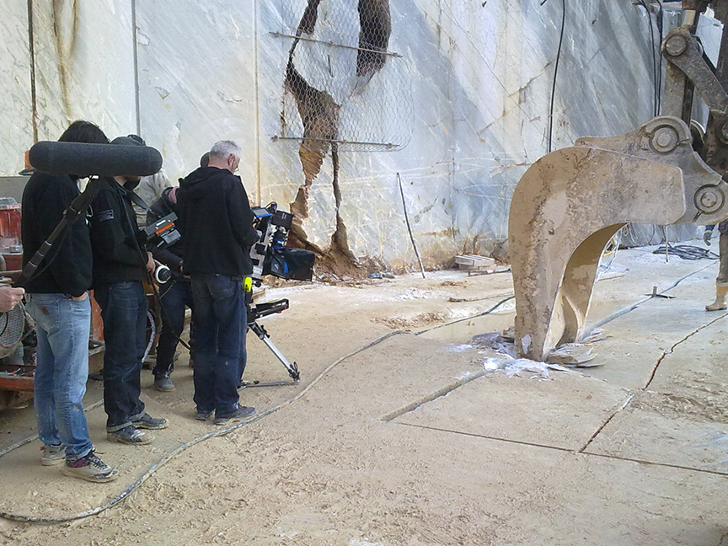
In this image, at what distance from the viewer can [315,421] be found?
13.2 feet

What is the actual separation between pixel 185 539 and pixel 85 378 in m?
1.02

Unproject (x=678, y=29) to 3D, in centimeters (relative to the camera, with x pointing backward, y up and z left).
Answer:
(-431, 147, -190)

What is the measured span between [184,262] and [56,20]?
3.23 meters

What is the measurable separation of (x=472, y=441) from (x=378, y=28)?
699cm

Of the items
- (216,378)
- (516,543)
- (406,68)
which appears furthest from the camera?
(406,68)

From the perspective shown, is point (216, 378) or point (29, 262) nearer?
point (29, 262)

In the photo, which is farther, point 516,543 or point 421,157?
point 421,157

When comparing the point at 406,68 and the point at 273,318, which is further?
the point at 406,68

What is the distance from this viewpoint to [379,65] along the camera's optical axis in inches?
370

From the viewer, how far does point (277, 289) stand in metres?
8.43

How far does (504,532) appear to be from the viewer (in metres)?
2.71

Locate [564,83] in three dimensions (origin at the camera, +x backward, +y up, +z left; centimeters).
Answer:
(-1187, 314, -334)

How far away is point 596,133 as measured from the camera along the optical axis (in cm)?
1244

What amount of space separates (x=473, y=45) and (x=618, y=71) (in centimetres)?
373

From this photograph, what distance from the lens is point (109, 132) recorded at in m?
6.70

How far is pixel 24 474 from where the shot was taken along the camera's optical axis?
10.8 ft

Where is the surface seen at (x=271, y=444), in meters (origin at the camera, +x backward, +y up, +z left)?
(-3.69, -0.88, 0.48)

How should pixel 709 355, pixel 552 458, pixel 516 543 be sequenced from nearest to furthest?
pixel 516 543 → pixel 552 458 → pixel 709 355

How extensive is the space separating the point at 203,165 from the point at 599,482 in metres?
2.83

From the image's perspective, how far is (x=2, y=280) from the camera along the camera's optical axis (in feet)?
12.8

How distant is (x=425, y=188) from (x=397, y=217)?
2.18 ft

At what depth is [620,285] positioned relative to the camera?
8939 millimetres
